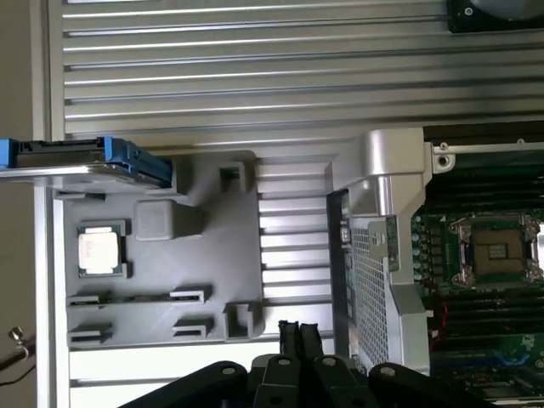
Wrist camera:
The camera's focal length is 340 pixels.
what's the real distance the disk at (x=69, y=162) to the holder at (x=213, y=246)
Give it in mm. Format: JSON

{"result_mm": 180}

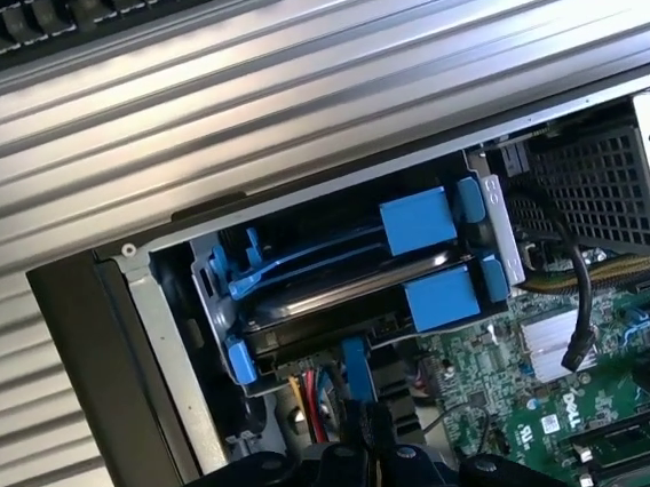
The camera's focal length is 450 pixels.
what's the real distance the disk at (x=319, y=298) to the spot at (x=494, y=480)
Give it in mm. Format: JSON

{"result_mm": 103}

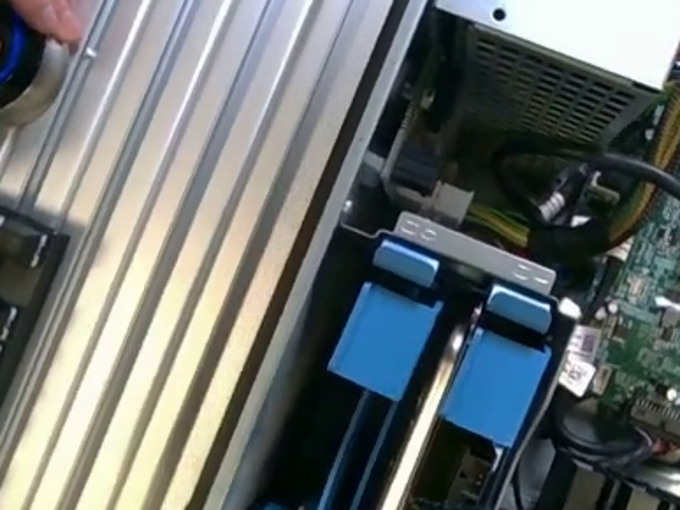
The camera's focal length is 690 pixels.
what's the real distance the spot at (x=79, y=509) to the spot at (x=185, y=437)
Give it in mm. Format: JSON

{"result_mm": 65}

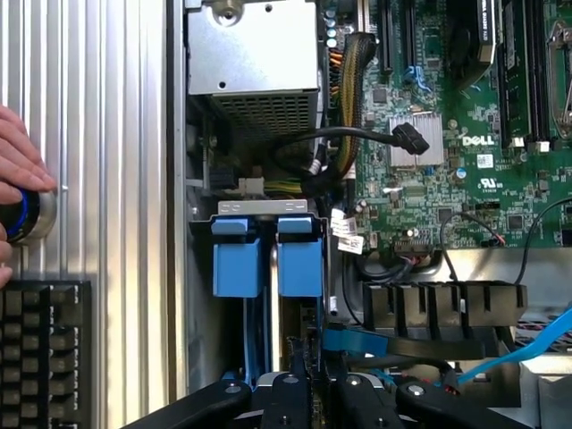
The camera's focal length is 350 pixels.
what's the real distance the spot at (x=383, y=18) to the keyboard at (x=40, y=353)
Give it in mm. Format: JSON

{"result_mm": 422}

